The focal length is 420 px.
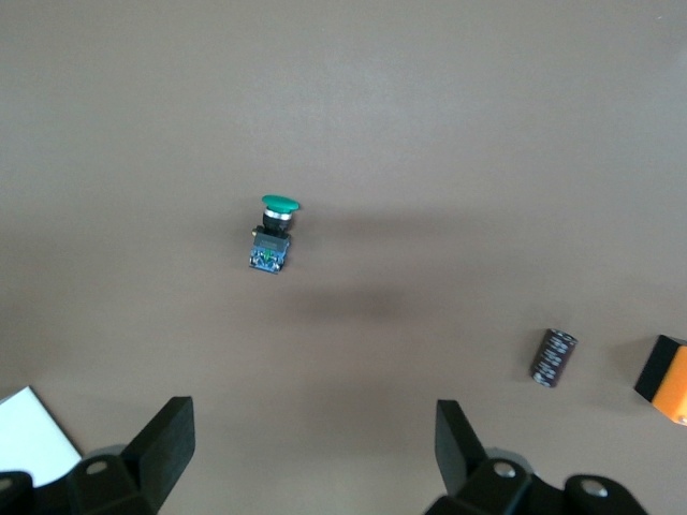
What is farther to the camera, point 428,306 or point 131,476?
point 428,306

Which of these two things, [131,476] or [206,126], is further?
[206,126]

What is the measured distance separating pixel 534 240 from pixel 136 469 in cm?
44.3

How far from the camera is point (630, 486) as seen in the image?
0.53 m

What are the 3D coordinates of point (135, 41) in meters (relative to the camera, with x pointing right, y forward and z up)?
(-0.213, 0.417, 0.221)

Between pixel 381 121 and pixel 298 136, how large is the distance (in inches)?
3.46

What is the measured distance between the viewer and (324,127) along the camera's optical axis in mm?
434

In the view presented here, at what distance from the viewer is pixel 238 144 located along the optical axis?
43.9 centimetres

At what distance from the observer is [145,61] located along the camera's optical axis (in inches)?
16.56

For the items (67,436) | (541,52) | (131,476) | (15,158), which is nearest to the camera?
(131,476)

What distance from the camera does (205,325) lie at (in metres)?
0.49

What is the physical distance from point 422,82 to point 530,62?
110mm

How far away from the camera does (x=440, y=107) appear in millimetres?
428

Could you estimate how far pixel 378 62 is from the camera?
41.8 centimetres

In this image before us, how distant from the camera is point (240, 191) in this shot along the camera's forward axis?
0.45m

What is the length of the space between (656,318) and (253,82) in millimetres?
522

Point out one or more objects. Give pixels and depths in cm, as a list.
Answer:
- black cylinder (554, 356): 46.5 cm
- orange box (664, 382): 46.1 cm

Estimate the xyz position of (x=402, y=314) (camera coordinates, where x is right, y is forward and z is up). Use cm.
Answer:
(6.4, 48.0, -6.4)
